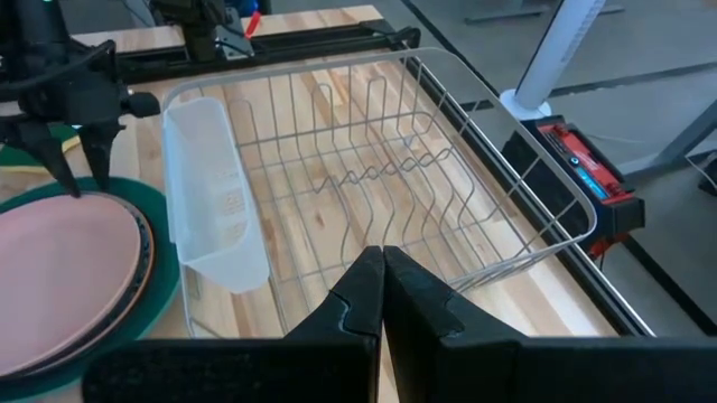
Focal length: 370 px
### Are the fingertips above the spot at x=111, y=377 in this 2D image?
yes

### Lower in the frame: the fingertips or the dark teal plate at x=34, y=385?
the dark teal plate at x=34, y=385

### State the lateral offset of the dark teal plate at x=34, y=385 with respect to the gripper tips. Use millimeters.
left 295 millimeters

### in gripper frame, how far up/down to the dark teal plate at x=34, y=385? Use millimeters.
down 211 millimeters

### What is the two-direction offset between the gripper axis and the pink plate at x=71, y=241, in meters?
left 0.324 meters, down 0.127 meters

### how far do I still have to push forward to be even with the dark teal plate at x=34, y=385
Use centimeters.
approx. 14.4 centimeters

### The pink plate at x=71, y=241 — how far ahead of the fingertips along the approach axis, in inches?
approx. 10.1 inches

